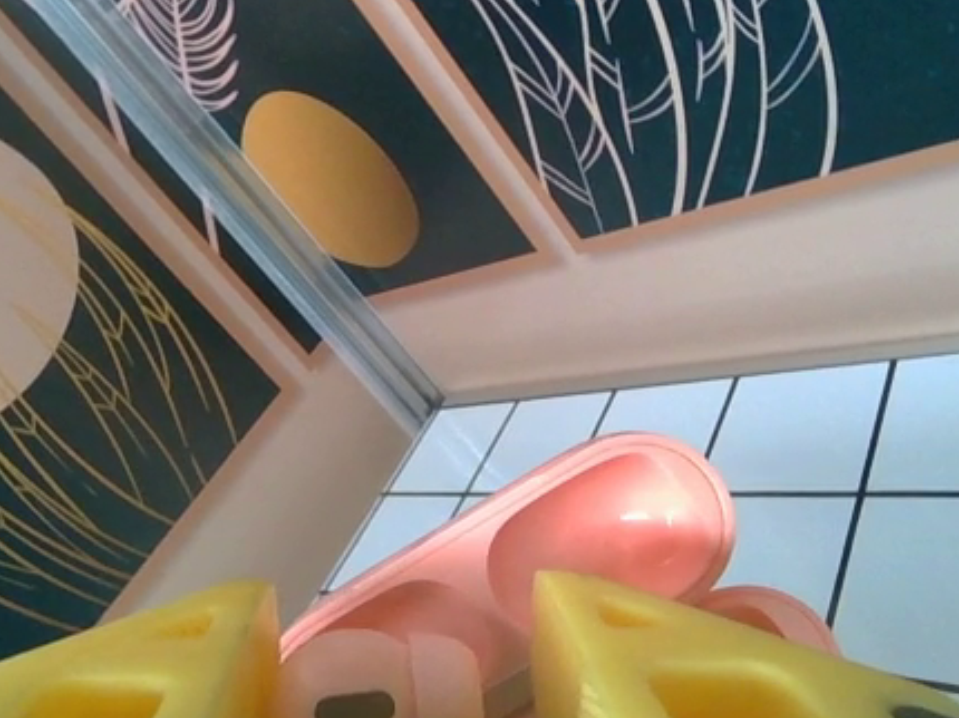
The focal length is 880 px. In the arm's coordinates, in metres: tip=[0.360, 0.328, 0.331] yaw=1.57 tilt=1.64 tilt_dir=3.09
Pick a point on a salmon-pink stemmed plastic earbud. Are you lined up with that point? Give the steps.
Salmon-pink stemmed plastic earbud: pixel (355, 707)
Going straight down, the gripper lands at: (411, 626)
Gap right in the picture ≈ -0.006 m
Gap up in the picture ≈ -0.009 m
Picture right, in the arm's axes = (cos(yaw), sin(yaw)) = (cos(1.57), sin(1.57)) = (0.001, 1.000)
Picture up, in the arm's axes = (-sin(yaw), cos(yaw)) = (-1.000, 0.001)
Move = gap right × picture right + gap up × picture up = -0.006 × (0.001, 1.000) + (-0.009) × (-1.000, 0.001) = (0.009, -0.006) m
Goal = tip + move = (0.360, 0.328) + (0.009, -0.006) = (0.369, 0.322) m
Distance to move = √(0.009² + (-0.006)²) = 0.011 m
Lined up (within 0.02 m)? 0.011 < 0.02, so yes
